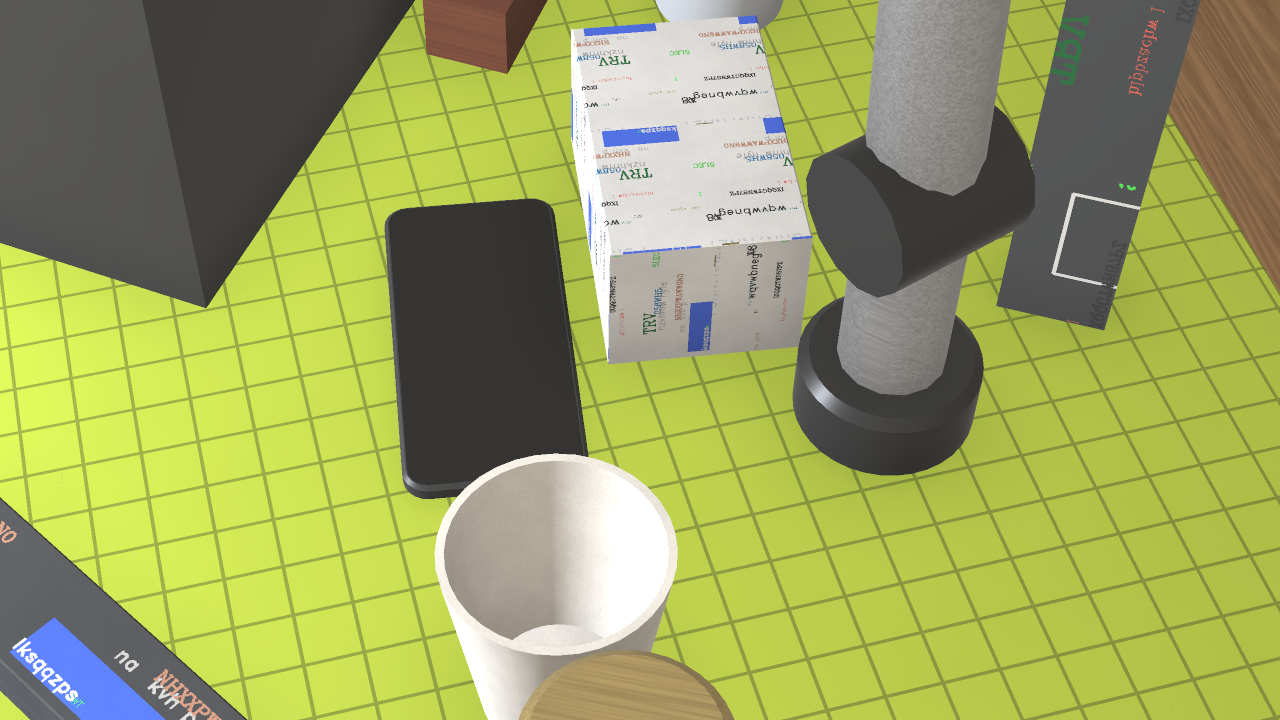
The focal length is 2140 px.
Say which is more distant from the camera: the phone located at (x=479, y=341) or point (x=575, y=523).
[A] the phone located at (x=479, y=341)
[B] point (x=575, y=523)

A

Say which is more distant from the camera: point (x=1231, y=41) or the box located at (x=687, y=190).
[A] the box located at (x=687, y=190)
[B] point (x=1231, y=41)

B

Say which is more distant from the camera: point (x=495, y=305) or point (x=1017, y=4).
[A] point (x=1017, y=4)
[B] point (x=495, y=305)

A

